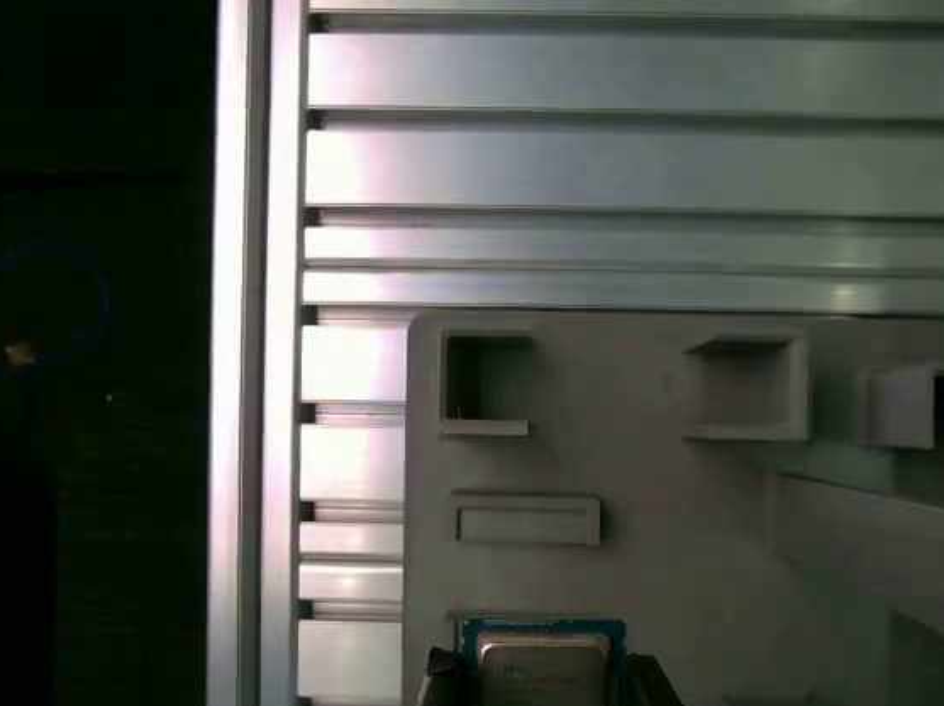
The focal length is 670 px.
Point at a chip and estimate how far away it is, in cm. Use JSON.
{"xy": [548, 672], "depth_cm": 14.5}
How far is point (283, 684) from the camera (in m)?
0.27
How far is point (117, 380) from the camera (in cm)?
113.0
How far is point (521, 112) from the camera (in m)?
0.27
